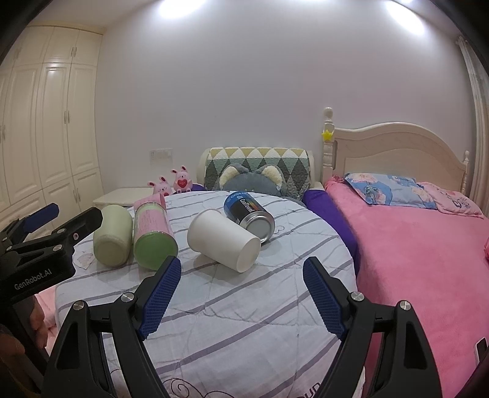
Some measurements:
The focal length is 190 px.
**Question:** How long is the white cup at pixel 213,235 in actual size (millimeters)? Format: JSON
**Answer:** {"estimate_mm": 104}

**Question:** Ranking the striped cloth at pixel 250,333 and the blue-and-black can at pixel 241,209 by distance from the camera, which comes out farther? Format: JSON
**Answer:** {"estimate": "blue-and-black can"}

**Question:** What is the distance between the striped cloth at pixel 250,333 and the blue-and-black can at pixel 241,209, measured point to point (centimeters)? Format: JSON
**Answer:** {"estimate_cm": 19.9}

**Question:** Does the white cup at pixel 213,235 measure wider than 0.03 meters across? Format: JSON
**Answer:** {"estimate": true}

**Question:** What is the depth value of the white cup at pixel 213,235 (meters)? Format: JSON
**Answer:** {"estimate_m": 0.248}

